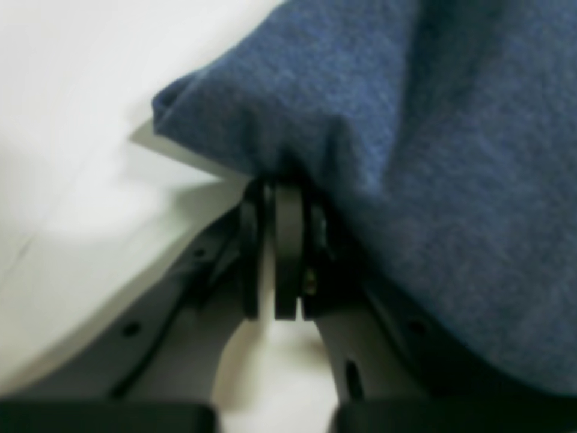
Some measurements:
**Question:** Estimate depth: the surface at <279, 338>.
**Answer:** 11.6 cm

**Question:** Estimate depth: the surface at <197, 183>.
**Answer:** 10.6 cm

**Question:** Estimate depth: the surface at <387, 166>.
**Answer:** 10.0 cm

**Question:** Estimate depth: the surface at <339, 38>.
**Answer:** 9.7 cm

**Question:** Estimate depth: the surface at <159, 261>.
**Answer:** 10.5 cm

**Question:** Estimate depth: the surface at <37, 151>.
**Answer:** 9.9 cm

